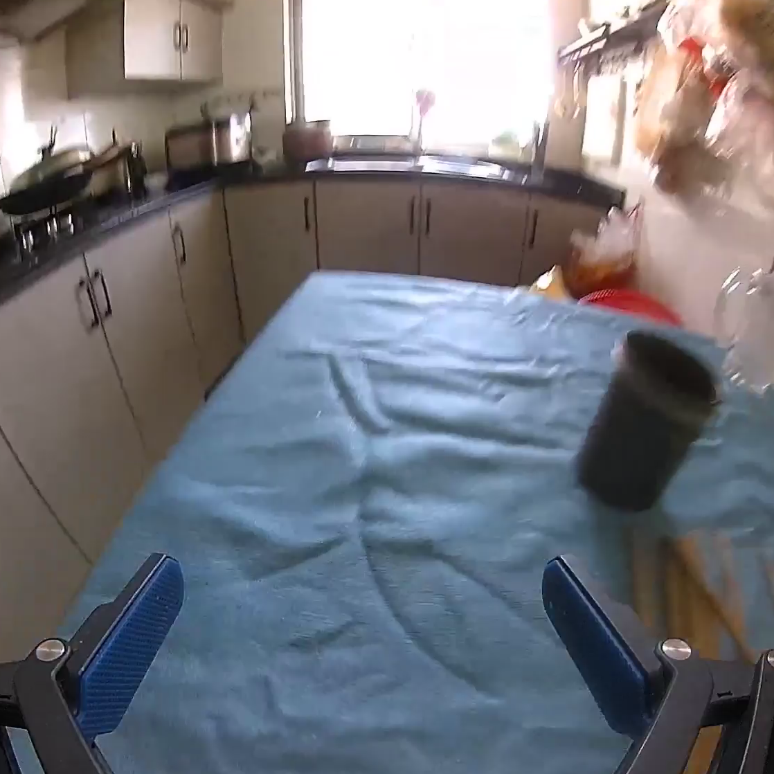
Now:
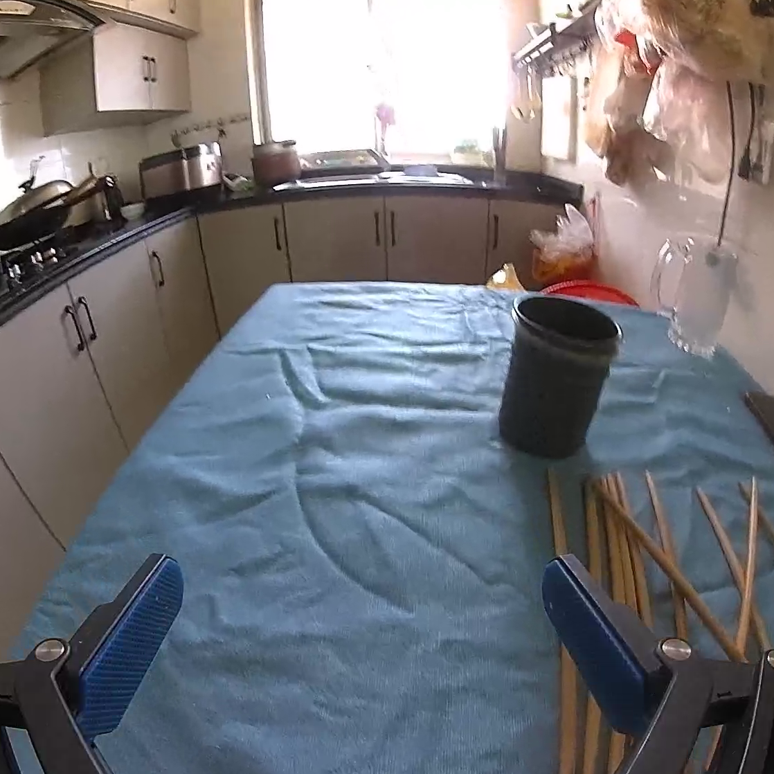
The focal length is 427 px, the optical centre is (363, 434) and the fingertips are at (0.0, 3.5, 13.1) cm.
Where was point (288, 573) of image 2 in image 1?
[358, 651]
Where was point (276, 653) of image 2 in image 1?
[350, 749]
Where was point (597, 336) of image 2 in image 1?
[699, 391]
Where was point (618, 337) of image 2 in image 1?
[720, 393]
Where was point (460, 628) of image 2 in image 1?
[547, 714]
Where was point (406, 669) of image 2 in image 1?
[493, 762]
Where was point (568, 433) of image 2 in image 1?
[650, 487]
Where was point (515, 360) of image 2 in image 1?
[608, 401]
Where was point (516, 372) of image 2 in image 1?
[607, 415]
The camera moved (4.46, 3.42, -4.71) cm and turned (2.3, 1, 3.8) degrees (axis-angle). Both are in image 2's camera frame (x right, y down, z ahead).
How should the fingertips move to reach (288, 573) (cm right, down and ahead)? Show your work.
Same point in image 1: (358, 651)
Lens distortion: too large to triangulate
Estimated depth ≈ 23.3 cm
Right of the camera ≈ -4.3 cm
Down from the camera ≈ 8.0 cm
Offset = (right, down, depth) - fingertips = (-4.3, 8.0, 23.3) - (0.0, 3.5, 13.1) = (-4.3, 4.5, 10.2) cm
Would closing now pinch that exact spot? no
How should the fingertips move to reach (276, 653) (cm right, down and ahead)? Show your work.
Same point in image 1: (350, 749)
Lens distortion: too large to triangulate
Estimated depth ≈ 19.2 cm
Right of the camera ≈ -4.4 cm
Down from the camera ≈ 11.0 cm
Offset = (right, down, depth) - fingertips = (-4.4, 11.0, 19.2) - (0.0, 3.5, 13.1) = (-4.4, 7.5, 6.1) cm
Would closing now pinch that exact spot? no
